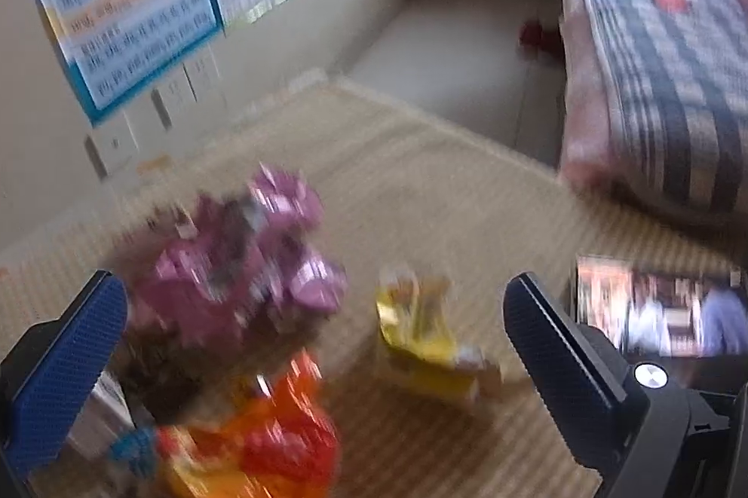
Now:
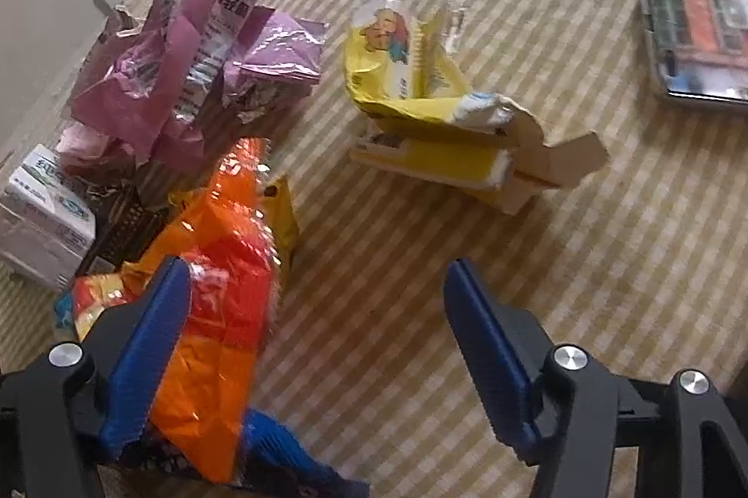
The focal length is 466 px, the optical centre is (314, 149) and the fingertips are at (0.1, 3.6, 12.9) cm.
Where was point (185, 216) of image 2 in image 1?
[268, 400]
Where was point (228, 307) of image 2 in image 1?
[311, 463]
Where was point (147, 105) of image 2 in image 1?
[218, 306]
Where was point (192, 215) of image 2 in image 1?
[273, 400]
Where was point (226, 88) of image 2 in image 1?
[272, 304]
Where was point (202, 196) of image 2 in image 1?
[280, 388]
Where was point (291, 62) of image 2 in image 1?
[321, 294]
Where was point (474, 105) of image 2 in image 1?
[468, 358]
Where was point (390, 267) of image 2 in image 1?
[384, 446]
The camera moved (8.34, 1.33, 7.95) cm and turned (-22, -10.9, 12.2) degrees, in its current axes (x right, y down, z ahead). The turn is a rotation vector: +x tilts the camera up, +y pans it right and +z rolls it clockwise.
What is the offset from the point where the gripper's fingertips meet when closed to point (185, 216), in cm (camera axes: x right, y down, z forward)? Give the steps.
Same point in image 1: (268, 400)
Lens distortion: large, but it mostly cancels out here
With the camera's turn undone = (268, 400) rotated by (22, 10.9, -12.2) degrees = (388, 197)
Disparity in x = 388 - 185 = 203 px
Pixels from centre = 388 - 314 = 74 px
Depth = (focal length * move right - pixels from centre * move ahead) / disparity = (466 * 8.34 - 74 * 7.95) / 203 = (3886.44 - 588.3) / 203 = 3298.14 / 203 = 16.2 cm
Right of the camera ≈ -4.7 cm
Down from the camera ≈ 2.4 cm
From the fingertips = (right, down, depth) - fingertips = (-4.7, 2.4, 16.2) - (0.1, 3.6, 12.9) = (-4.8, -1.2, 3.3) cm
Between the fingers? no
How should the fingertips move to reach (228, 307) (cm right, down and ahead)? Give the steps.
Same point in image 1: (311, 463)
Lens distortion: too large to triangulate
Depth by eye ≈ 13.2 cm
Right of the camera ≈ -2.6 cm
Down from the camera ≈ 4.7 cm
From the fingertips = (right, down, depth) - fingertips = (-2.6, 4.7, 13.2) - (0.1, 3.6, 12.9) = (-2.7, 1.1, 0.3) cm
Between the fingers? maybe
